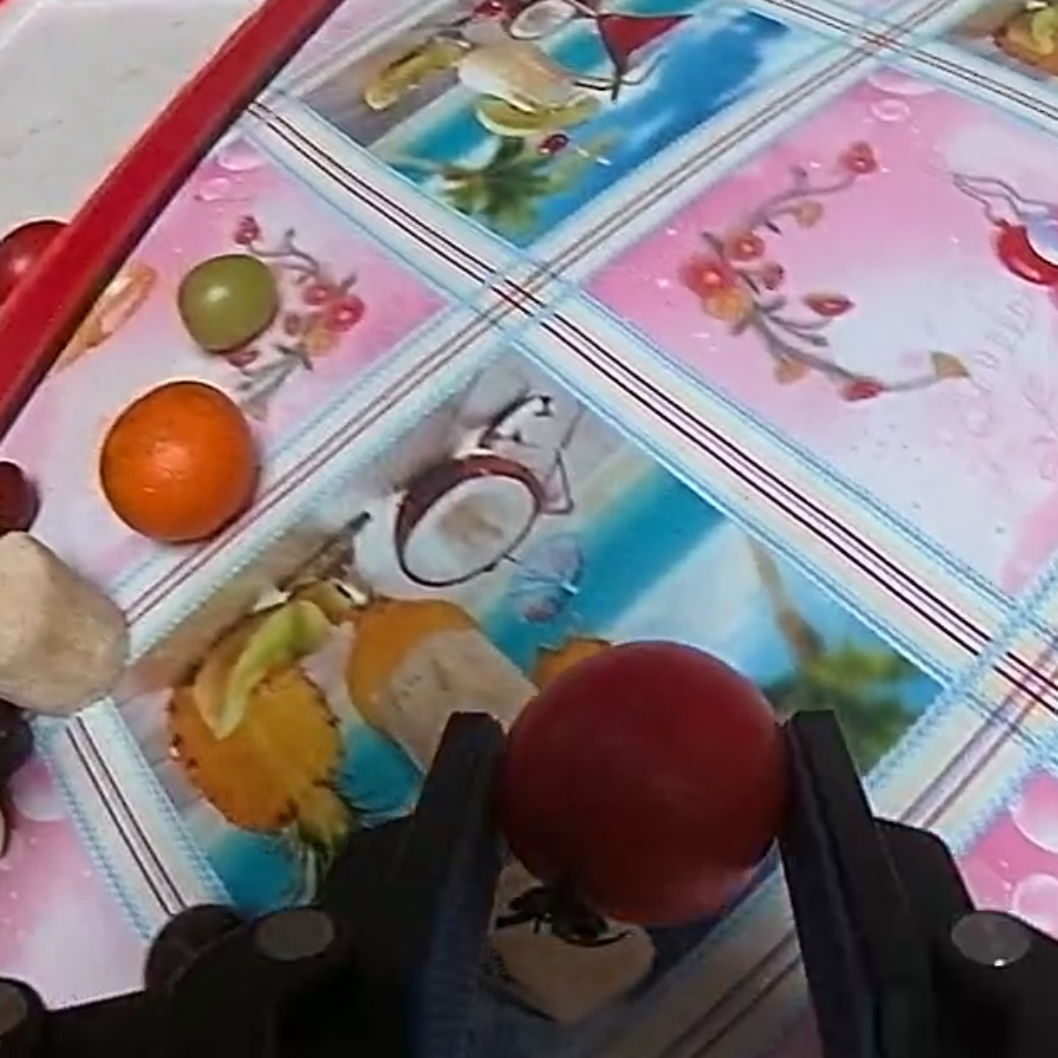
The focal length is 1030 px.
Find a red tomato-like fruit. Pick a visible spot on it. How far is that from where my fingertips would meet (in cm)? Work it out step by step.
Where the fingertips would meet: pixel (642, 771), depth ≈ 12.9 cm
Red tomato-like fruit: pixel (641, 785), depth ≈ 10.0 cm
Ahead = object depth − fingertip depth = 10.0 − 12.9 = -2.9 cm
Right of the fingertips ≈ 0.0 cm
Down from the fingertips ≈ -0.7 cm
Total distance = √(ahead² + right² + down²) = √((-2.9)² + 0.0² + (-0.7)²) = 3.0 cm
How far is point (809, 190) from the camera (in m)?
0.248
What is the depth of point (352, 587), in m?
0.204
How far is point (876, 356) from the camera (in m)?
0.216
